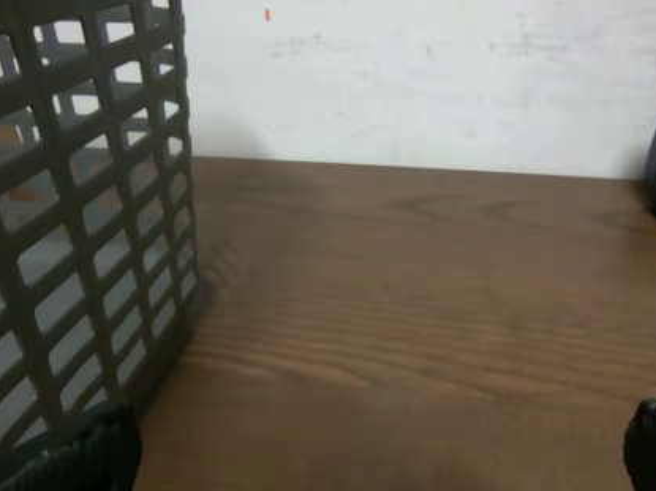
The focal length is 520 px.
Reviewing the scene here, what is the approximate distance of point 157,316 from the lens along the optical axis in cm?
30.0

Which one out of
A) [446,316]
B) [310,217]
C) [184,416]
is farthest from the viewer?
[310,217]

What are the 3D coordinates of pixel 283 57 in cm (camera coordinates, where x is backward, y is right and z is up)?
(-58.1, -4.8, 21.0)

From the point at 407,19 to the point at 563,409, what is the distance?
415mm

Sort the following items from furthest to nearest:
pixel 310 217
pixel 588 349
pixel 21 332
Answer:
pixel 310 217, pixel 588 349, pixel 21 332

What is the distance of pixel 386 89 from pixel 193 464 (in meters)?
0.435

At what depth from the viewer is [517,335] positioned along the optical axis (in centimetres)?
34.9

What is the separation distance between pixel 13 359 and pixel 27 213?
5.6cm

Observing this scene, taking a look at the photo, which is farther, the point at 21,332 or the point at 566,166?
the point at 566,166

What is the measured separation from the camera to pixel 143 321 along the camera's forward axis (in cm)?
28.6

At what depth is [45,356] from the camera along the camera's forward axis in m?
0.207

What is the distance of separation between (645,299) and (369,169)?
330 mm

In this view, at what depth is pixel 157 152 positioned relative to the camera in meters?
0.271

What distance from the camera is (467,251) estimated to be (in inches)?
17.47

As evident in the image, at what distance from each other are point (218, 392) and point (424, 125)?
38.9cm

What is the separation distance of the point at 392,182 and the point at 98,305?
38.9 cm

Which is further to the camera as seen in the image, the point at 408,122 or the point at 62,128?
the point at 408,122

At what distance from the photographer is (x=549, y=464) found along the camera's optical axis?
26.4 centimetres

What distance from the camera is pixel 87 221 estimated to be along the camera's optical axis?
0.230 m

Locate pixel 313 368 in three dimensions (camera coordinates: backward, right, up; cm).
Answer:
(-33.4, -0.8, -7.9)

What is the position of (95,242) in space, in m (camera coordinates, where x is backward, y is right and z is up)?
(-0.228, -0.098, 0.001)

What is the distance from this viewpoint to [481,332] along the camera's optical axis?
0.354m

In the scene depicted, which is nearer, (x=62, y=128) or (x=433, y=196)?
(x=62, y=128)
